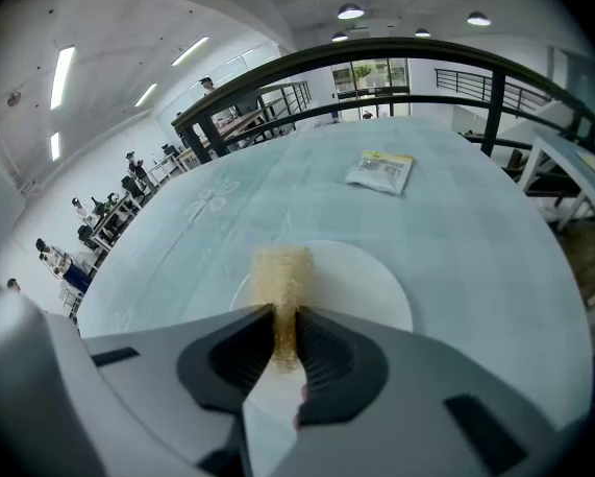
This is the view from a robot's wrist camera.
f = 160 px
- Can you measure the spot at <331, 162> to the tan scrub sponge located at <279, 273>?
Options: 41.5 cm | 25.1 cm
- 25.1 cm
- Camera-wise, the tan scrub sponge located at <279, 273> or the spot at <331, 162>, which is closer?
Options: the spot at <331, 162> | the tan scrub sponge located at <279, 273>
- the tan scrub sponge located at <279, 273>
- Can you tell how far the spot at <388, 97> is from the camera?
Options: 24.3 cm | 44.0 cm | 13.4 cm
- 44.0 cm
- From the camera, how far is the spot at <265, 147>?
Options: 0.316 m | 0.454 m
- 0.454 m
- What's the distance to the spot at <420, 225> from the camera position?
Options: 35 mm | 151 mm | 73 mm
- 151 mm
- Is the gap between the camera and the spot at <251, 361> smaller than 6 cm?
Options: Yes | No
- No
